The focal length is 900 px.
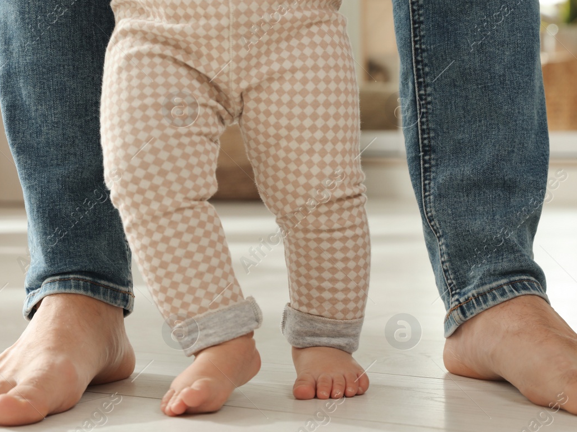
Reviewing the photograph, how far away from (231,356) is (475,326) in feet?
0.76

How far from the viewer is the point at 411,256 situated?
1.69m

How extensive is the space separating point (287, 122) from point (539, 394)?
30cm

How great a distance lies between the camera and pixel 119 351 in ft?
2.63

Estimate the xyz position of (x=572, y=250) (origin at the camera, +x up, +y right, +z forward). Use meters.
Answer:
(-0.07, 0.55, 1.73)

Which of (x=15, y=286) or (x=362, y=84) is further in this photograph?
(x=362, y=84)

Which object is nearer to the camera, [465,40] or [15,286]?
[465,40]

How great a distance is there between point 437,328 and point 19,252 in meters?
1.04

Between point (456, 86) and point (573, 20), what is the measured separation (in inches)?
102

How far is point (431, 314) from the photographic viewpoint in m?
1.14

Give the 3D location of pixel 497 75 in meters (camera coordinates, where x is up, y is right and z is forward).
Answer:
(0.13, 0.19, 0.82)

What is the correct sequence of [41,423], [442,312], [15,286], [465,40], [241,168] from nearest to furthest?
1. [41,423]
2. [465,40]
3. [442,312]
4. [15,286]
5. [241,168]

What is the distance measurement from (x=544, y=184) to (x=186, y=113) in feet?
1.15

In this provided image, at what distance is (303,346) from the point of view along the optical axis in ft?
2.62

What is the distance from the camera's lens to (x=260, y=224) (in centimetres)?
227

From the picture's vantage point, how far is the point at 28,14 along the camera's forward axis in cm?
82

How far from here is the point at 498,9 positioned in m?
0.81

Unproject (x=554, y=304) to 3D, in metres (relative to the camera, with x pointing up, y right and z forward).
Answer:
(-0.12, 0.35, 1.19)

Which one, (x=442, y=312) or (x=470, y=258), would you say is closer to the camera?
(x=470, y=258)

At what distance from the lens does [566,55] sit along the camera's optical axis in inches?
124

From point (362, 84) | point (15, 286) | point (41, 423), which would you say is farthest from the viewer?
point (362, 84)

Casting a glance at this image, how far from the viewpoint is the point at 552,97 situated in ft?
10.4

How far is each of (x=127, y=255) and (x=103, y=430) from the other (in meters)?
0.24
